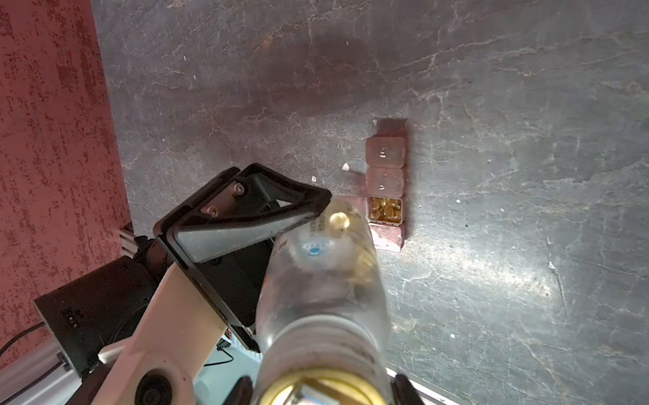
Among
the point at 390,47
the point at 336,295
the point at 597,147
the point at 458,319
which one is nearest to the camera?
the point at 336,295

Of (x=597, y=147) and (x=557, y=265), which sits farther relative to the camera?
(x=557, y=265)

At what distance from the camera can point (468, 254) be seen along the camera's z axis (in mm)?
327

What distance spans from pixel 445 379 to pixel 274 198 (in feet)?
1.080

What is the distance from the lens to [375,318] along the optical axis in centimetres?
10.8

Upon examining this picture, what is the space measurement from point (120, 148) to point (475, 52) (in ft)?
2.086

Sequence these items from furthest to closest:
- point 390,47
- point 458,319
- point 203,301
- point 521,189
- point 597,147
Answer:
point 458,319 → point 390,47 → point 521,189 → point 597,147 → point 203,301

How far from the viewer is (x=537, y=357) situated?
31.7cm

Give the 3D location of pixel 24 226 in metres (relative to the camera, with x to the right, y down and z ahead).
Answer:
(-0.557, 0.043, 0.577)

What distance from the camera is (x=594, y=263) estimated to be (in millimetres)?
274

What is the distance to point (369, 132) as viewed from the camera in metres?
0.348

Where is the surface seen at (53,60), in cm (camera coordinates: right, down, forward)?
(-48.8, -23.9, 57.0)

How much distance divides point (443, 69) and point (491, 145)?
7.8cm

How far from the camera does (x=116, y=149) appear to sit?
27.12 inches

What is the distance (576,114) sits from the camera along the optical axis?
256 mm

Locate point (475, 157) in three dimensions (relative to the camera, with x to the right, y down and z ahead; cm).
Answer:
(14.0, -3.8, 30.1)

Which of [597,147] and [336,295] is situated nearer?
[336,295]

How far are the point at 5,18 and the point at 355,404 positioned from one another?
0.748m

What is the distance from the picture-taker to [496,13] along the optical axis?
0.266 meters

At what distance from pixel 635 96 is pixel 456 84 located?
0.400ft

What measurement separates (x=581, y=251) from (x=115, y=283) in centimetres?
37.3

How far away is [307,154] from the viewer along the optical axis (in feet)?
1.308

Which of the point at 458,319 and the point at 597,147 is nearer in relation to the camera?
the point at 597,147
